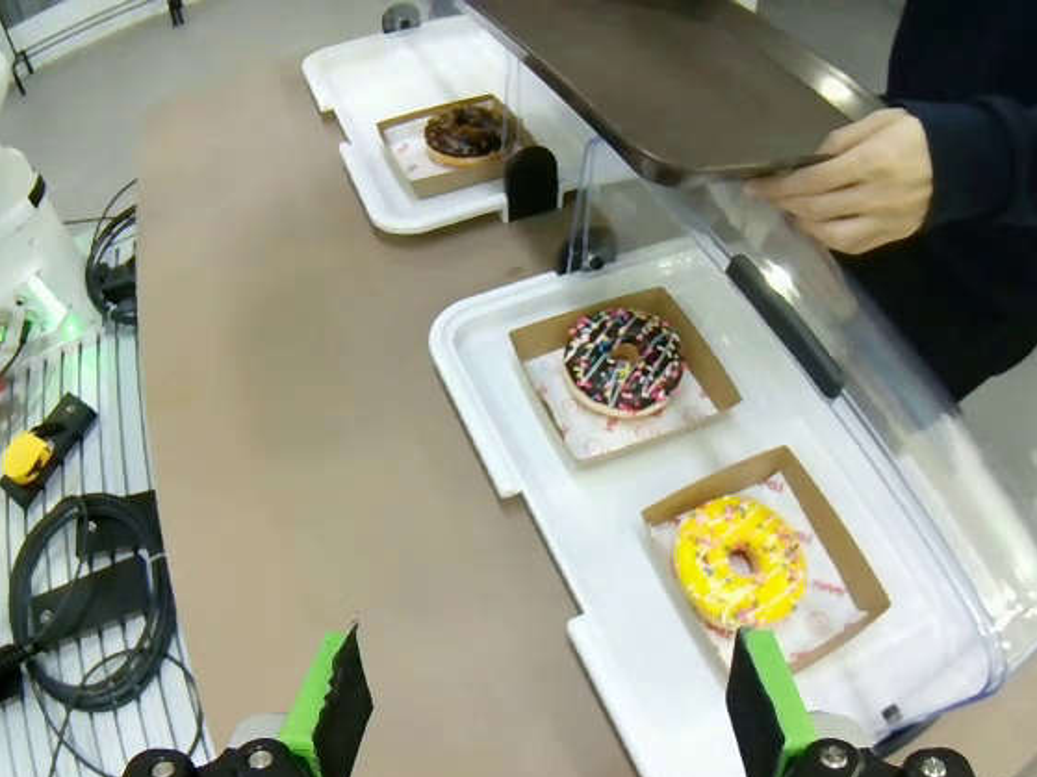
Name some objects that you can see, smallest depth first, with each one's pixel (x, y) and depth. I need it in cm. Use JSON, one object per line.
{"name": "brown cardboard box", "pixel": [863, 586], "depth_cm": 43.3}
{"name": "yellow frosted donut", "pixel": [737, 562], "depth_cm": 43.4}
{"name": "chocolate donut with sprinkles", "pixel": [618, 362], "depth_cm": 50.6}
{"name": "brown cardboard box", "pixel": [550, 334], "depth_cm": 53.4}
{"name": "yellow emergency stop button", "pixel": [25, 458], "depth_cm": 62.0}
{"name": "brown cardboard box", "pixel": [453, 178], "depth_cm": 63.7}
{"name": "chocolate donut", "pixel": [457, 136], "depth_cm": 65.8}
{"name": "white plastic tray", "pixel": [366, 82], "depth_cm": 76.8}

